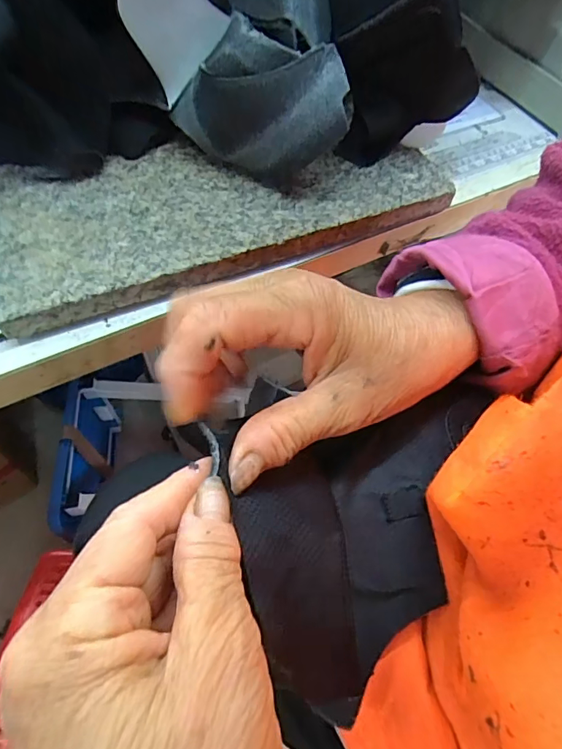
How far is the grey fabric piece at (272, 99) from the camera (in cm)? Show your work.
Endpoints: (331, 43), (246, 175)
Physical size ≈ 12.9 cm
Size in the image = √((331 - 246)² + (175 - 43)²) = 157 px
Focal length ≈ 470 px
Distance = focal length · physical size / size in the image = 470 · 12.9 / 157 = 38.6 cm
